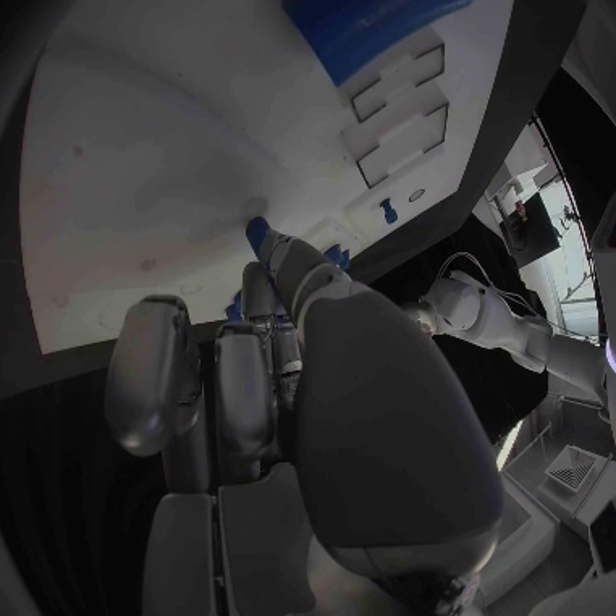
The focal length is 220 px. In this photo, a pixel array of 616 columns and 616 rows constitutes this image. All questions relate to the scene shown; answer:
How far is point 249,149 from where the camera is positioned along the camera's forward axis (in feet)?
0.310

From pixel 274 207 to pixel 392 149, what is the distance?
0.278ft

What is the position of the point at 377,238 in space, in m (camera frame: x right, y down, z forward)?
(0.111, -0.092, 0.337)

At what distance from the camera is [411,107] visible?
0.318 feet

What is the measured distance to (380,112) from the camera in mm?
98

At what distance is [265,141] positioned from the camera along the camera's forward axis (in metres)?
0.105

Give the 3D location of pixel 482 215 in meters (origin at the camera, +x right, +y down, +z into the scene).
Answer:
(1.266, -0.580, 1.236)

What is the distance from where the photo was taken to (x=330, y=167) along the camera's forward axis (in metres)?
0.146

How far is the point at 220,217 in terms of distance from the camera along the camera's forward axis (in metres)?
0.124

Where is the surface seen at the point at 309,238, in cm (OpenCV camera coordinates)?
(0.1, -5.8, 22.5)

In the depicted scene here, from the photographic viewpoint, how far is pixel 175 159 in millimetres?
75

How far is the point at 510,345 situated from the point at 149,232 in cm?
64.2

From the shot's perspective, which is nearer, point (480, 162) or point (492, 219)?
point (480, 162)

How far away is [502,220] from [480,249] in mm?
446

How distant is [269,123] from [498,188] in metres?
1.774

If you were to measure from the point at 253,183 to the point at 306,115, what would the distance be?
41mm

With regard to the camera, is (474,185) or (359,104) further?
(474,185)

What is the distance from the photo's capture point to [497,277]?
1.122 meters

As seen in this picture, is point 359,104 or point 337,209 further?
point 337,209

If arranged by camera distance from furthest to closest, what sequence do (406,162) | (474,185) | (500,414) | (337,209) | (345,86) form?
(500,414) > (474,185) > (337,209) > (406,162) > (345,86)

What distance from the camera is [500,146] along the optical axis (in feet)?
0.624

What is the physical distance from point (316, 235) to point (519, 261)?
1.918 meters

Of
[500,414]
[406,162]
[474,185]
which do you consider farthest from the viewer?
[500,414]
